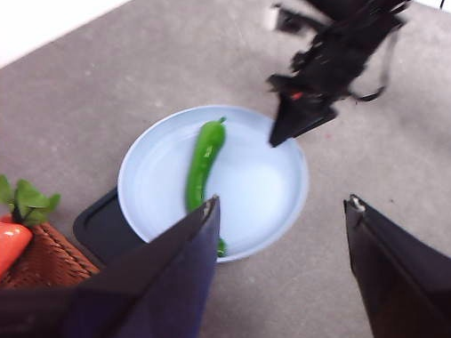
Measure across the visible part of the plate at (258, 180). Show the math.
Physical size: about 22.9 cm
Edges: (125, 156), (302, 203)
Size in pixels = sqrt((302 - 125)^2 + (203 - 156)^2) = 183 px
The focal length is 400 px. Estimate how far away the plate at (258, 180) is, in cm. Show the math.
Depth = focal length * physical size / size in pixels = 400 * 22.9 / 183 = 50.1 cm
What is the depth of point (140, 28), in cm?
77.9
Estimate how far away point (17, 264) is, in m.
0.43
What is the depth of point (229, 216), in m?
0.49
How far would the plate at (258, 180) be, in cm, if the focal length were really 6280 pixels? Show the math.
Depth = focal length * physical size / size in pixels = 6280 * 22.9 / 183 = 785.9 cm
